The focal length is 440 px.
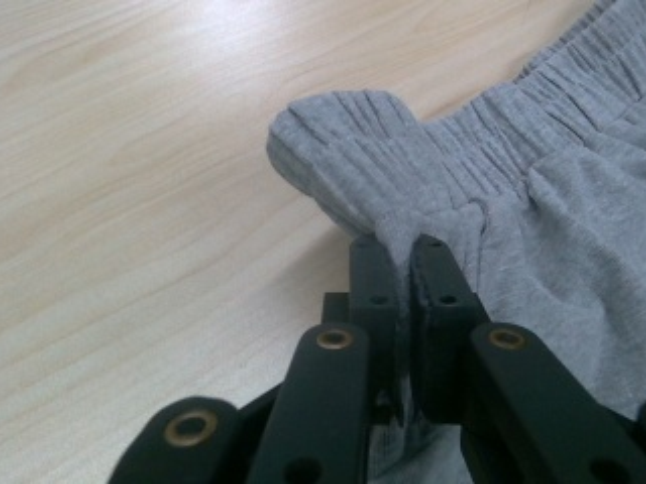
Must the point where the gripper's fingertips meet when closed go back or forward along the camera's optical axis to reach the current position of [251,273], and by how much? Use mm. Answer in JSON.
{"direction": "forward", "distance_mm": 59}

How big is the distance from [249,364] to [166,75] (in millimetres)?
142

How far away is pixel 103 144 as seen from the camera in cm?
19.5

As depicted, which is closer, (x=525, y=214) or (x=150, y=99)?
(x=525, y=214)

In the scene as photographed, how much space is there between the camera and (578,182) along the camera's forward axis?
0.17 m

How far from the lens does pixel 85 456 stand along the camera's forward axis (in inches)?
5.70

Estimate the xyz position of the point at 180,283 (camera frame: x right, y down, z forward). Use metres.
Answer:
(-0.053, 0.016, 0.169)

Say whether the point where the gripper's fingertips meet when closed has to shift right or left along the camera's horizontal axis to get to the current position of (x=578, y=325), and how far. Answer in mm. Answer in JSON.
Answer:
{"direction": "right", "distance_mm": 73}

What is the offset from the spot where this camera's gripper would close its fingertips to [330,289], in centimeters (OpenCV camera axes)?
(-1.5, 1.1, 5.7)

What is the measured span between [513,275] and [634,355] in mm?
48

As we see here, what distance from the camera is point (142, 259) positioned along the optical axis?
6.82 inches

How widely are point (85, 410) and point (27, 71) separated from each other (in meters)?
0.16

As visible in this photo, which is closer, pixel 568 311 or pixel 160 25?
pixel 568 311

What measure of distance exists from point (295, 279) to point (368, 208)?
0.187ft

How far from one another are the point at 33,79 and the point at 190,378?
0.16 m

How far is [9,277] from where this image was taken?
16.9 centimetres

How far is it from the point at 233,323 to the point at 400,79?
14.3 cm

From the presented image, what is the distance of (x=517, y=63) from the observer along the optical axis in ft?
0.74

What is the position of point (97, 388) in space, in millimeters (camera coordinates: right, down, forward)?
(-76, 50, 153)

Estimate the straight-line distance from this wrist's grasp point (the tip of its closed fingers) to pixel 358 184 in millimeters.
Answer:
30

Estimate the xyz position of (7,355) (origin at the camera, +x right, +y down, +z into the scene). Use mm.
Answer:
(-108, 39, 157)

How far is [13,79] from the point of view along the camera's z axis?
20.8 centimetres

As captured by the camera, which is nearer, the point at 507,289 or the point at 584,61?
the point at 507,289

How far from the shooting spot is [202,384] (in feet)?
0.51

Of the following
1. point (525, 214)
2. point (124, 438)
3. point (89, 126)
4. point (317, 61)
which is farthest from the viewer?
point (317, 61)

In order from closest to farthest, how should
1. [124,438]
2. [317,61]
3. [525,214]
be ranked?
[124,438] < [525,214] < [317,61]

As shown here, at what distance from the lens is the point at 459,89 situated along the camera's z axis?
21.6cm
